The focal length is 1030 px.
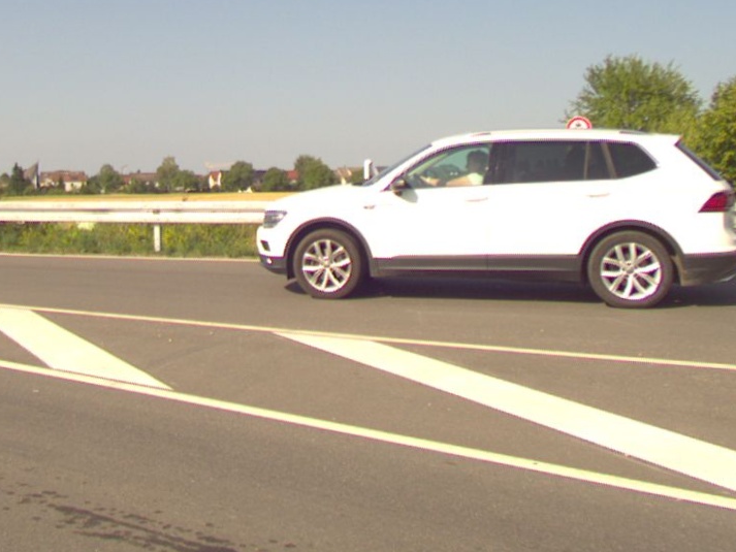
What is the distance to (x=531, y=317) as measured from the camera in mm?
9478

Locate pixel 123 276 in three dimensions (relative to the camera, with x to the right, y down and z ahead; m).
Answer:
(-3.00, 0.02, 12.45)

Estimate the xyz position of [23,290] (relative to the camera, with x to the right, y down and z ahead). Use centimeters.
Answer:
(-377, 19, 1097)

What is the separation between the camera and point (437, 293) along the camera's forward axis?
10150 millimetres

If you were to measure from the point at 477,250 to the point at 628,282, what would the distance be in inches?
52.4

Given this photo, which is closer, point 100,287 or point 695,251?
point 695,251

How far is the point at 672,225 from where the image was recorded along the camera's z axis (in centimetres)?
970

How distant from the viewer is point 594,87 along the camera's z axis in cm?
6649

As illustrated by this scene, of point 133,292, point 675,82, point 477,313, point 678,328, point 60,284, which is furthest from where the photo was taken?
point 675,82

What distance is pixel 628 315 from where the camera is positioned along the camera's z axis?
31.4ft

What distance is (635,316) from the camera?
31.3 ft

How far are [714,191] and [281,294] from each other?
13.6 feet

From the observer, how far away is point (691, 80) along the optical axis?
210ft

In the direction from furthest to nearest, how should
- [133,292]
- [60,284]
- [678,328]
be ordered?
1. [60,284]
2. [133,292]
3. [678,328]

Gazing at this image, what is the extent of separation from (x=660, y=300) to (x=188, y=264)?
6.17 metres

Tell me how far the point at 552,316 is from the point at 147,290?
13.9ft

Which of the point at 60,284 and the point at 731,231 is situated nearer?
the point at 731,231

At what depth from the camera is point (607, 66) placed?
6606cm

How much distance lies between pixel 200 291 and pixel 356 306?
2.08m

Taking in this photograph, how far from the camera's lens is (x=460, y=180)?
1026cm

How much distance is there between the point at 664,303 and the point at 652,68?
59115mm

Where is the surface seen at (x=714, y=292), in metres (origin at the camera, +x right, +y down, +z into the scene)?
(2.94, 0.09, 9.72)

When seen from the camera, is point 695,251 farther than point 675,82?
No
